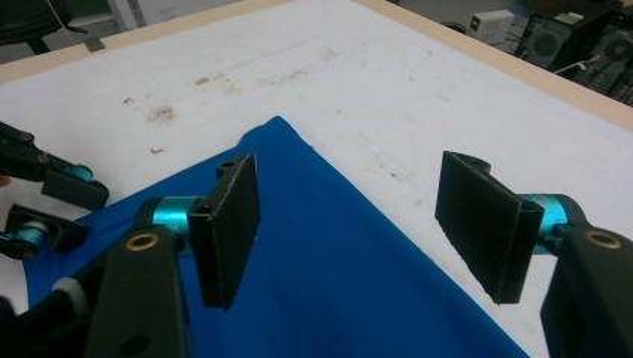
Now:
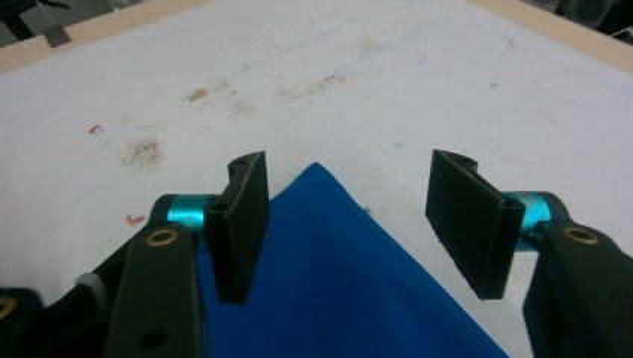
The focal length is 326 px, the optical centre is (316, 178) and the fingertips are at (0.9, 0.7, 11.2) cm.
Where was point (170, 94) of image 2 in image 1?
[182, 80]
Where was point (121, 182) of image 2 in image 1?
[147, 131]
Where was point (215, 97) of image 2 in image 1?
[214, 83]
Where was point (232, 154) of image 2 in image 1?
[224, 116]
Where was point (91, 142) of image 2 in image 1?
[125, 108]
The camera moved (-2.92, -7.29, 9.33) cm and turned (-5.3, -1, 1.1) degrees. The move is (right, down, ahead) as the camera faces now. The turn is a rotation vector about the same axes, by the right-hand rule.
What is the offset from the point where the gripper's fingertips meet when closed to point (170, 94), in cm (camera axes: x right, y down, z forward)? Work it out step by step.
In image 1: (182, 80)
Lens distortion: small
With the camera's turn undone = (182, 80) rotated by (5.3, 1, -1.1) degrees = (182, 50)
Disparity in y = 50 - 94 = -44 px
Pixels from centre = 50 - 178 = -128 px
Depth = (focal length * move down - pixels from centre * move ahead) / disparity = (326 * (-7.29) - (-128) * 9.33) / (-44) = (-2376.54 - (-1194.24)) / (-44) = -1182.3 / (-44) = 26.9 cm
Right of the camera = (x - centre x) * depth / focal length = (170 - 316) * 26.9 / 326 = -12.0 cm
Down from the camera = (y - centre y) * depth / focal length = (94 - 178) * 26.9 / 326 = -6.9 cm
Offset = (right, down, depth) - fingertips = (-12.0, -6.9, 26.9) - (0.9, 0.7, 11.2) = (-12.9, -7.6, 15.7) cm
Between the fingers? no
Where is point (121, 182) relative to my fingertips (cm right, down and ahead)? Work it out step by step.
In image 1: (147, 131)
Lens distortion: small
With the camera's turn undone = (147, 131) rotated by (5.3, 1, -1.1) degrees = (150, 104)
Disparity in y = 104 - 182 = -78 px
Pixels from centre = 104 - 178 = -74 px
Depth = (focal length * move down - pixels from centre * move ahead) / disparity = (326 * (-7.29) - (-74) * 9.33) / (-78) = (-2376.54 - (-690.42)) / (-78) = -1686.12 / (-78) = 21.6 cm
Right of the camera = (x - centre x) * depth / focal length = (121 - 316) * 21.6 / 326 = -12.9 cm
Down from the camera = (y - centre y) * depth / focal length = (182 - 178) * 21.6 / 326 = 0.3 cm
Offset = (right, down, depth) - fingertips = (-12.9, 0.3, 21.6) - (0.9, 0.7, 11.2) = (-13.8, -0.4, 10.4) cm
Between the fingers? no
